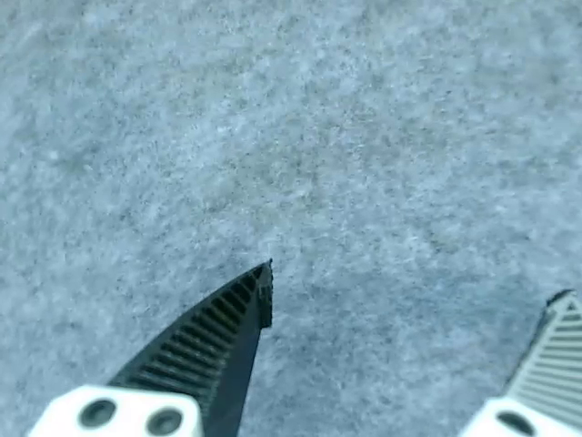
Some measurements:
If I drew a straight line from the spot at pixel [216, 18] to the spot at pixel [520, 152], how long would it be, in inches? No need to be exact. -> About 5 in, straight-line.
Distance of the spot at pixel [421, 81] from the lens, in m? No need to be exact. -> Depth: 0.13 m.
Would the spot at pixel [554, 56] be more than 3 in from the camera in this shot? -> Yes
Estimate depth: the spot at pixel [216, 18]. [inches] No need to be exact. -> Close to 6 in.
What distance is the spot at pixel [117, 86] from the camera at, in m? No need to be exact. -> 0.16 m, roughly.
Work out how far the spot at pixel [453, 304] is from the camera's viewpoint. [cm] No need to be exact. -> Looks like 12 cm.
